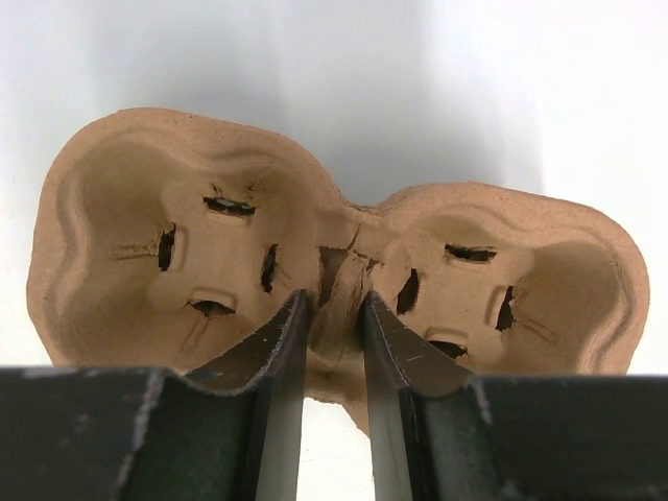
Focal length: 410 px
Q1. Measured from the camera, is the spot at (50, 190) farther than the spot at (310, 459)?
A1. No.

Q2. Depth estimate for the spot at (329, 387), please. Answer in centimeters.
A2. About 15.1 cm.

Q3. Which one is more in the foreground, the spot at (509, 132) or the spot at (353, 256)?
A3. The spot at (353, 256).

Q4. Estimate depth: the spot at (400, 332). Answer in centimeters.
A4. About 10.2 cm.

Q5. Give me the depth of the spot at (267, 111). Answer in centimeters.
A5. About 19.6 cm.

Q6. how far away is the spot at (50, 190) from the spot at (329, 387)
Answer in centimeters.
A6. About 11.4 cm.

